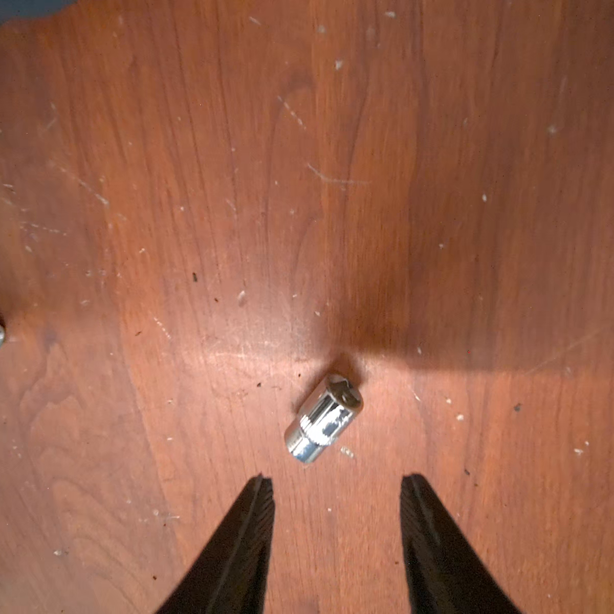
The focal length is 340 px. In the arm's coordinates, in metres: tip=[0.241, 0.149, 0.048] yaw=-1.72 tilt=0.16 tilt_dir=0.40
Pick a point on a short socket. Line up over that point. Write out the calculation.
Short socket: at (333, 406)
Going straight down, the gripper lands at: (354, 409)
Gap right in the image ≈ -0.006 m
Gap up in the image ≈ 0.012 m
Image right, in the arm's axes = (cos(yaw), sin(yaw)) = (cos(-1.72), sin(-1.72)) = (-0.149, -0.989)
Image up, in the arm's axes = (-sin(yaw), cos(yaw)) = (0.989, -0.149)
Move = gap right × image right + gap up × image up = -0.006 × (-0.149, -0.989) + 0.012 × (0.989, -0.149) = (0.013, 0.004) m
Target = tip + move = (0.241, 0.149) + (0.013, 0.004) = (0.254, 0.153) m
Distance to move = √(0.013² + 0.004²) = 0.014 m
Lined up already (within 0.02 m)? 0.014 < 0.02, so yes
